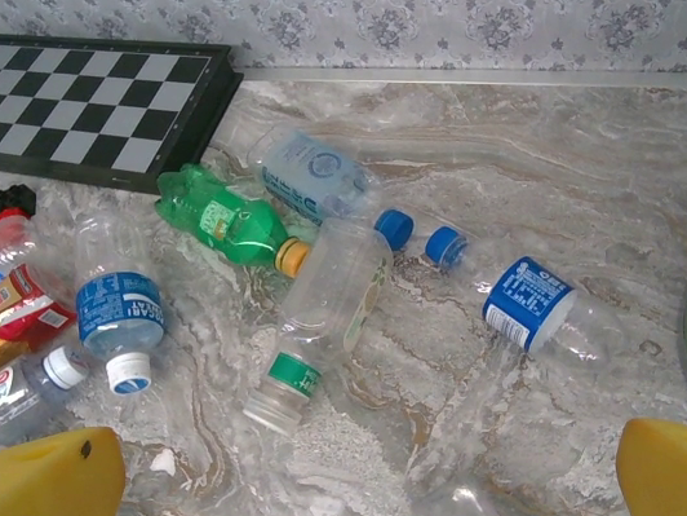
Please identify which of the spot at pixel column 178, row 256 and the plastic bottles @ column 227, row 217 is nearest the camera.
The plastic bottles @ column 227, row 217
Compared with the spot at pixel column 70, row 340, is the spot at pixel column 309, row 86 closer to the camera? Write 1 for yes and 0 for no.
0
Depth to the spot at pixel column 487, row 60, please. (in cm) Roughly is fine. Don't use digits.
Fifty-four centimetres
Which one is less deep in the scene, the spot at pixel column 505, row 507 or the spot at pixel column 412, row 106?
The spot at pixel column 505, row 507
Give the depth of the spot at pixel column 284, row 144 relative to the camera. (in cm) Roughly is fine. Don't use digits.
Forty-five centimetres
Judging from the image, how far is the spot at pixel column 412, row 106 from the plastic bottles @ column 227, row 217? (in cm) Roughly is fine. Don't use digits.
Twenty-three centimetres
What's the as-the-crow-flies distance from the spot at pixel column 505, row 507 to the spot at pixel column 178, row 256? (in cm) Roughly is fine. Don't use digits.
Thirty-five centimetres
